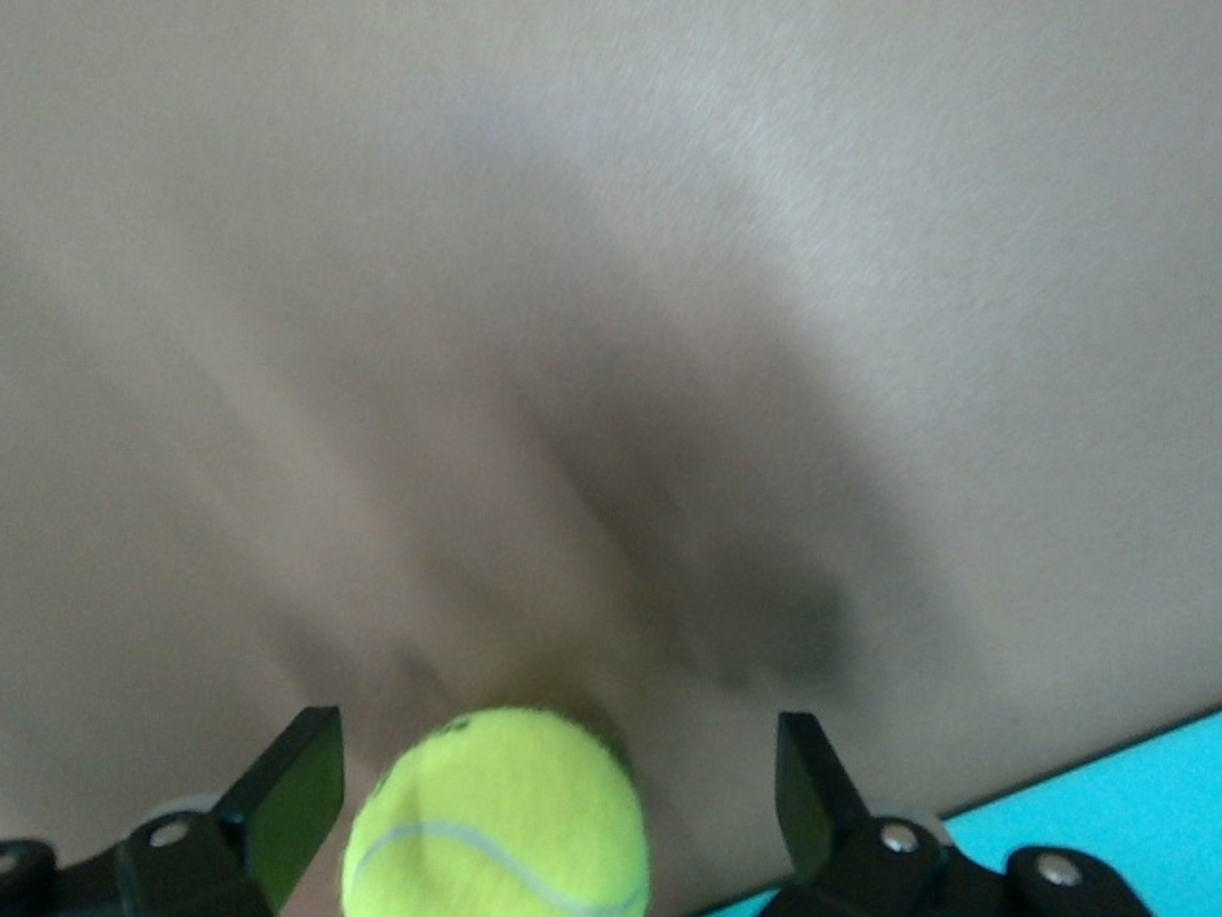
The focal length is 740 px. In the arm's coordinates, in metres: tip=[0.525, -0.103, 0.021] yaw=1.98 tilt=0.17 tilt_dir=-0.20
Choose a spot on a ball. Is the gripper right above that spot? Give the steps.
Ball: pixel (506, 816)
Going straight down, the gripper lands at: (567, 730)
Error right in the picture ≈ -0.008 m
Error up in the picture ≈ -0.003 m
Picture right, in the arm's axes = (cos(yaw), sin(yaw)) = (cos(1.98), sin(1.98)) = (-0.398, 0.917)
Picture up, in the arm's axes = (-sin(yaw), cos(yaw)) = (-0.917, -0.398)
Move = error right * picture right + error up * picture up = -0.008 * (-0.398, 0.917) + (-0.003) * (-0.917, -0.398) = (0.006, -0.006) m
Goal = tip + move = (0.525, -0.103) + (0.006, -0.006) = (0.531, -0.109) m
Length of the move = sqrt(0.006^2 + (-0.006)^2) = 0.008 m
Lined up (within 0.02 m)? 0.008 < 0.02, so yes
